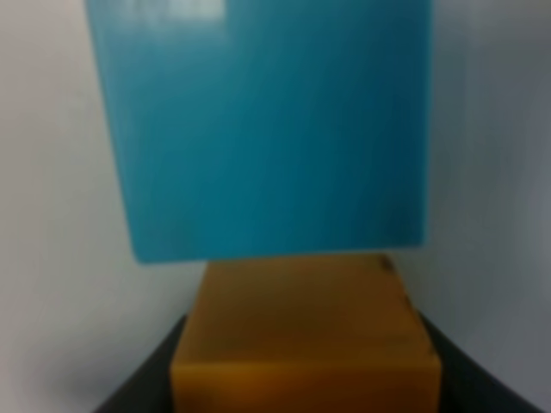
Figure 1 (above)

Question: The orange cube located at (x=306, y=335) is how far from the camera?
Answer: Around 3.9 inches.

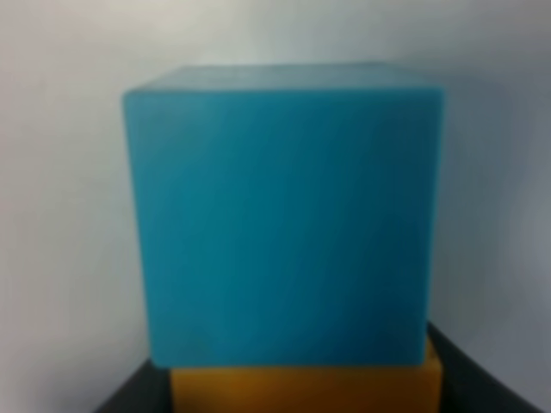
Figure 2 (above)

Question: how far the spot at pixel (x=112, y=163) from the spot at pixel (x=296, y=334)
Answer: Around 2.5 inches.

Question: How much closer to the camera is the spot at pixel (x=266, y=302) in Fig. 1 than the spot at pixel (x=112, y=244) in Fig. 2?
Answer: 0.9 inches.

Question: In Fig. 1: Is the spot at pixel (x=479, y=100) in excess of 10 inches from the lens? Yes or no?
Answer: No.

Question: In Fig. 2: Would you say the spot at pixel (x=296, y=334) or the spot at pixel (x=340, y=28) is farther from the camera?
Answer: The spot at pixel (x=340, y=28).

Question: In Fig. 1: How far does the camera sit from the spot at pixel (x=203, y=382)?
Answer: Around 3.7 inches.

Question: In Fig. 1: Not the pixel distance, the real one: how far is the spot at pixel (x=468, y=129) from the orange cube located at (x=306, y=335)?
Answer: Around 2.1 inches.

